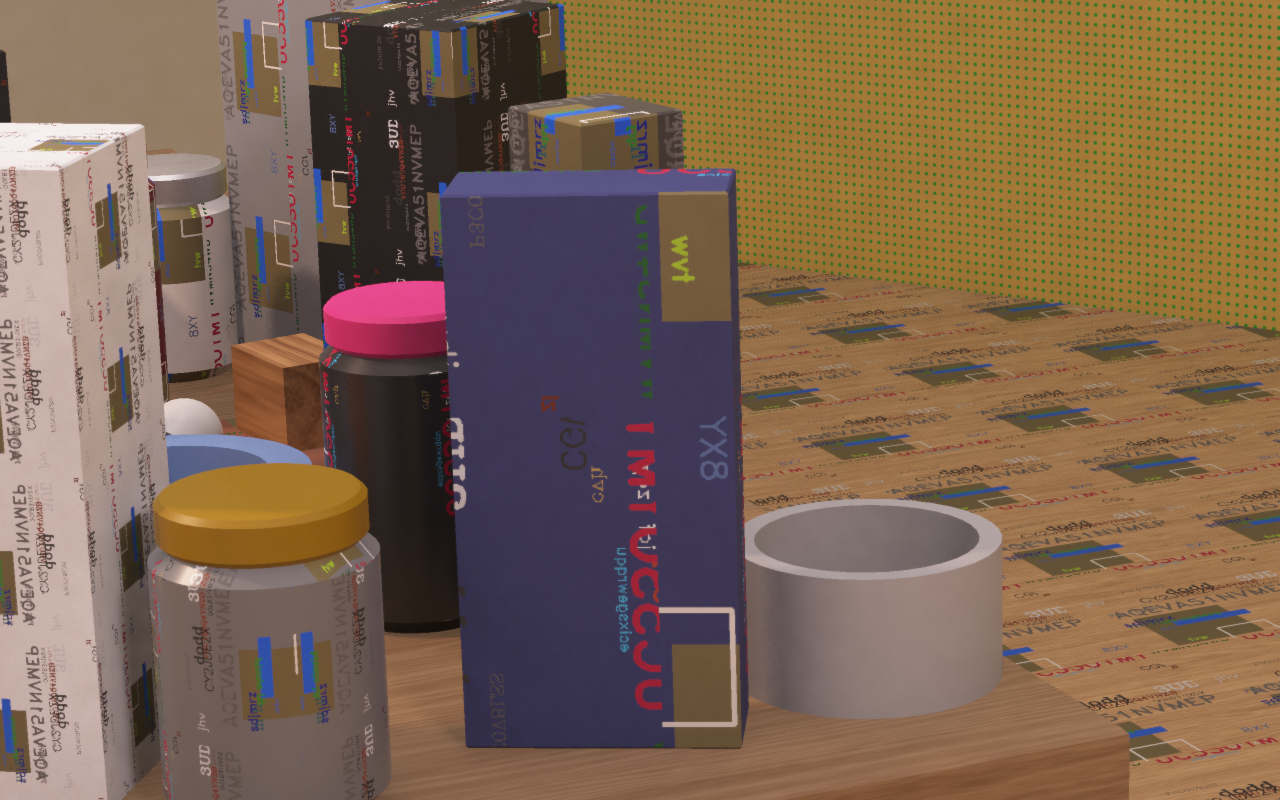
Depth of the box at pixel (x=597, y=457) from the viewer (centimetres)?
106.9 cm
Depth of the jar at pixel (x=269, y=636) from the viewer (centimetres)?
101.1 cm
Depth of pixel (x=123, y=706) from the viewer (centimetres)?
106.3 cm
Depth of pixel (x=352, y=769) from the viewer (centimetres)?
103.3 cm
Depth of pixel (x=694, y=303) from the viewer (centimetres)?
105.3 cm
